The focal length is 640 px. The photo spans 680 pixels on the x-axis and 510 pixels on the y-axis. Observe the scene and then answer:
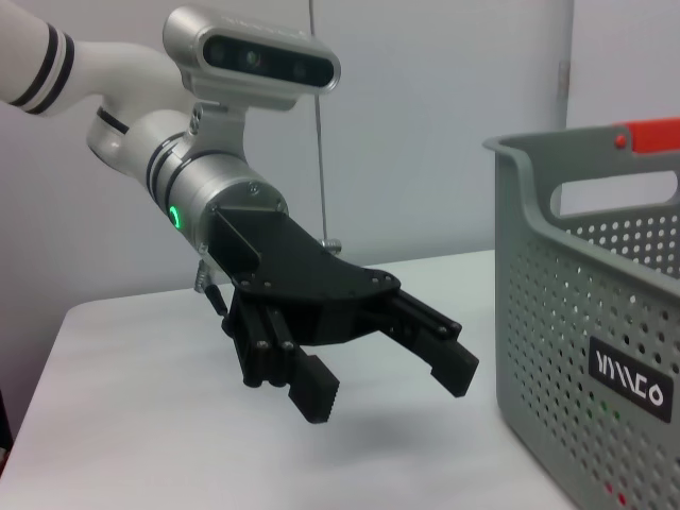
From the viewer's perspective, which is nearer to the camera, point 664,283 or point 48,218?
point 664,283

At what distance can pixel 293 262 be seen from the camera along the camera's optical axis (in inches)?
13.25

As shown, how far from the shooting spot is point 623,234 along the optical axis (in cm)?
49.6

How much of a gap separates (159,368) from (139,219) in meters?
0.225

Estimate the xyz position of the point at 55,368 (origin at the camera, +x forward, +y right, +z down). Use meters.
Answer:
(0.578, -0.259, 0.098)

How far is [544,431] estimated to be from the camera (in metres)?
0.391

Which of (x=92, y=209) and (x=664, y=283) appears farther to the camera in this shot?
(x=92, y=209)

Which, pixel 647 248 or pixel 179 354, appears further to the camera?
pixel 179 354

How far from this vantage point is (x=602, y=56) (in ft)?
2.365

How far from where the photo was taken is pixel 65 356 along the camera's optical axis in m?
0.599

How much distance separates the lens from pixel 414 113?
786mm

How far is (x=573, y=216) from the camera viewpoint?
0.481 m

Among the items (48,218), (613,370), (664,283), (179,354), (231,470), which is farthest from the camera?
(48,218)

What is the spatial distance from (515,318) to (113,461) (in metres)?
0.285

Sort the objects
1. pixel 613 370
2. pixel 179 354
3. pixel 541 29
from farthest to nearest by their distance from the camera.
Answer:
pixel 541 29, pixel 179 354, pixel 613 370

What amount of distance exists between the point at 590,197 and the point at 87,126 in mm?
576

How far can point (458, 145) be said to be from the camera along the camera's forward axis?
2.670 feet

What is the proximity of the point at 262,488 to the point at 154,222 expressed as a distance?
0.411 m

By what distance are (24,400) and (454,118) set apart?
0.610m

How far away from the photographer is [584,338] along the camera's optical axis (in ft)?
1.104

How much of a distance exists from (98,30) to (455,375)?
538mm

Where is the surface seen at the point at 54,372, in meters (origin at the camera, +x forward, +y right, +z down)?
(0.571, -0.256, 0.101)

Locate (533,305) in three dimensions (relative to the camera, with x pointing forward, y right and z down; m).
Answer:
(0.384, 0.111, 0.028)
